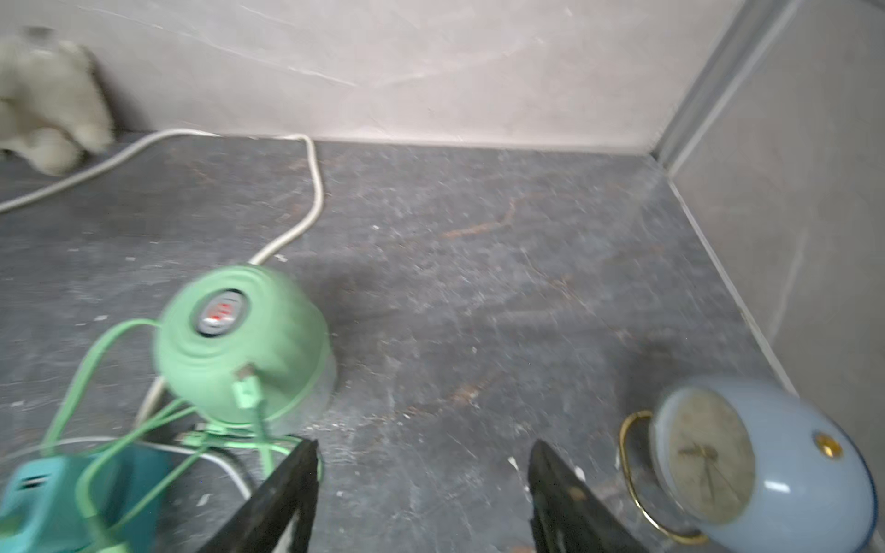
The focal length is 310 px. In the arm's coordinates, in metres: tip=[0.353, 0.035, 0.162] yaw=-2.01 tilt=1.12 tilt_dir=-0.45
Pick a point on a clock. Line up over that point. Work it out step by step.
Clock: at (761, 464)
Going straight down, the gripper lands at: (426, 497)
Gap right in the picture: about 0.166 m
Gap up in the picture: about 0.008 m
Picture right, in the arm's axes = (cos(yaw), sin(yaw)) = (cos(-2.01), sin(-2.01)) = (-0.425, -0.905)
Picture up, in the arm's axes = (-sin(yaw), cos(yaw)) = (0.905, -0.425)
Move = gap right * picture right + gap up * picture up = 0.166 * (-0.425, -0.905) + 0.008 * (0.905, -0.425) = (-0.063, -0.154) m
Target = tip + move = (0.353, 0.035) + (-0.063, -0.154) = (0.290, -0.119) m
Distance to move = sqrt((-0.063)^2 + (-0.154)^2) = 0.166 m
Lined up before the move (within 0.02 m)? 0.166 >= 0.02, so no
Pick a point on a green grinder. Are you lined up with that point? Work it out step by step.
Green grinder: at (239, 344)
Going straight down, the gripper lands at: (426, 497)
Gap right in the picture: about -0.098 m
Gap up in the picture: about 0.054 m
Picture right, in the arm's axes = (cos(yaw), sin(yaw)) = (cos(-2.01), sin(-2.01)) = (-0.425, -0.905)
Picture up, in the arm's axes = (-sin(yaw), cos(yaw)) = (0.905, -0.425)
Move = gap right * picture right + gap up * picture up = -0.098 * (-0.425, -0.905) + 0.054 * (0.905, -0.425) = (0.091, 0.066) m
Target = tip + move = (0.353, 0.035) + (0.091, 0.066) = (0.444, 0.101) m
Distance to move = sqrt(0.091^2 + 0.066^2) = 0.112 m
Lined up (within 0.02 m)? 0.112 >= 0.02, so no
